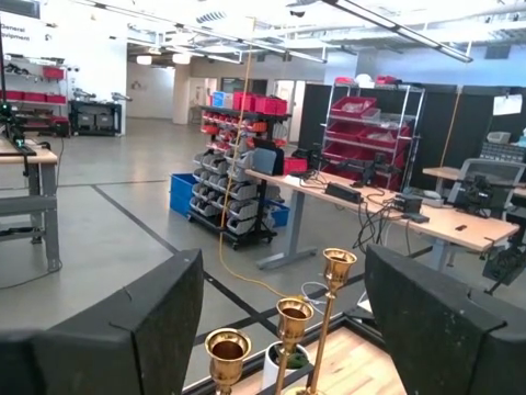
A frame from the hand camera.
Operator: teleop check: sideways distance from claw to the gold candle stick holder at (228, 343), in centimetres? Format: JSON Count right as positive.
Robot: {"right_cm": -3.0}
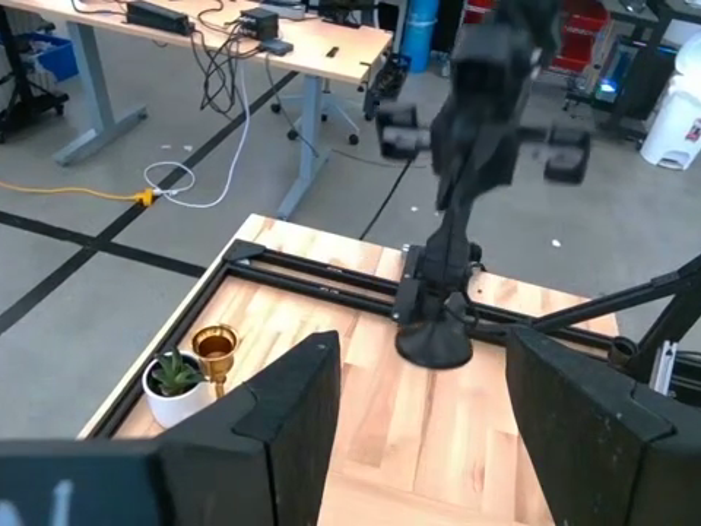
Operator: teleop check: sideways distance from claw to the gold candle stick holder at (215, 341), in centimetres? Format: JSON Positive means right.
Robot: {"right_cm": -12.9}
